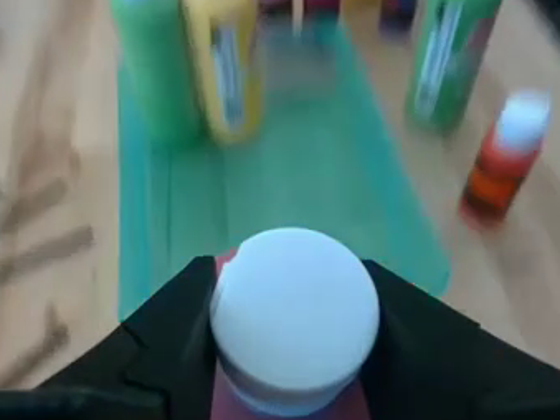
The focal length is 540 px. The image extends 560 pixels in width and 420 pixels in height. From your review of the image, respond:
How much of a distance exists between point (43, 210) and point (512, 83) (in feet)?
1.347

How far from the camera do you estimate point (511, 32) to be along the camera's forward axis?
51.8 centimetres

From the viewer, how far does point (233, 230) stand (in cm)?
39.7

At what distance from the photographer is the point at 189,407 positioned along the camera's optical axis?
0.074m

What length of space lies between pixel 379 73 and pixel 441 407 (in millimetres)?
452

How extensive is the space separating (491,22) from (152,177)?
0.271 m

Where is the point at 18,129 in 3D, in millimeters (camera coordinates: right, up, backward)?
(-234, 72, -458)

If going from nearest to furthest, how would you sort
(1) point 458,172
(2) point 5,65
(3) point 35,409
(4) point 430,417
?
(3) point 35,409 < (4) point 430,417 < (1) point 458,172 < (2) point 5,65

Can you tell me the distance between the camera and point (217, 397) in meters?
0.105

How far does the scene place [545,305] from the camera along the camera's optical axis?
0.363 m

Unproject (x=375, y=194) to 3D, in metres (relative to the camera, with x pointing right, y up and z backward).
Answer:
(0.071, 0.012, -0.413)

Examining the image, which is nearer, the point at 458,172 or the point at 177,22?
the point at 177,22

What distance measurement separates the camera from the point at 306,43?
0.512 metres

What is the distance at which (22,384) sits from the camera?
332mm

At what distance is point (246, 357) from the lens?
8.3 centimetres

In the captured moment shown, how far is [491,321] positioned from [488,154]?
4.20 inches

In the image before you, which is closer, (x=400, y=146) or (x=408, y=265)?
(x=408, y=265)

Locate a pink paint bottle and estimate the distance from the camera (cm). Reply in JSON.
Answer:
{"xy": [293, 324], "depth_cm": 8.6}
